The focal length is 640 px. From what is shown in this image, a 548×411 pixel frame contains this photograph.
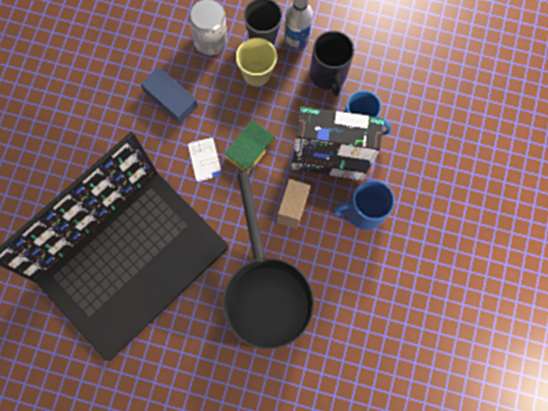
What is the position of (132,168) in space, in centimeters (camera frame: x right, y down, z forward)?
(-27.2, -7.2, 122.9)

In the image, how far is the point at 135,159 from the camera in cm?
121.4

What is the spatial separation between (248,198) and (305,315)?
26.5 centimetres

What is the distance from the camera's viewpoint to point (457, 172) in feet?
4.46

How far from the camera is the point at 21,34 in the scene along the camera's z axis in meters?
1.41

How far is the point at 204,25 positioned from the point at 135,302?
57.8 cm

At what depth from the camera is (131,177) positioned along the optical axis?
125.3 centimetres

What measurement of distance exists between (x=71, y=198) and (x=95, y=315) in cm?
26.0

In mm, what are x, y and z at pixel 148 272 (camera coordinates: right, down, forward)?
(-251, 135, 1280)

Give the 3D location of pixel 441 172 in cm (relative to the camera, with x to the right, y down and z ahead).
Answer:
(35.4, -7.0, 135.8)

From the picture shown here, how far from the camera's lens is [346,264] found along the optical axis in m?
1.30

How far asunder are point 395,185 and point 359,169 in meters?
0.11

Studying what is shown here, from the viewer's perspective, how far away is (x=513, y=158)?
136.9 cm

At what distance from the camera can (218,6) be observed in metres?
1.32

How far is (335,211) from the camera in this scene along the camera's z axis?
126.6 centimetres

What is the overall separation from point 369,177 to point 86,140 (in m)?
0.60

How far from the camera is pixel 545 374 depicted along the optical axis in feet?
4.14
